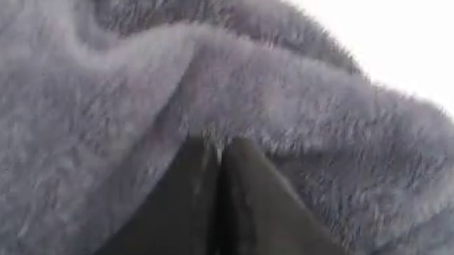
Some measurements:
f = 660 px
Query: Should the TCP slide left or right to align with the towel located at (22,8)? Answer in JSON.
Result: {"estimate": "left"}
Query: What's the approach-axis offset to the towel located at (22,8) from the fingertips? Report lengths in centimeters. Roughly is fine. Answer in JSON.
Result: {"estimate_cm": 6}
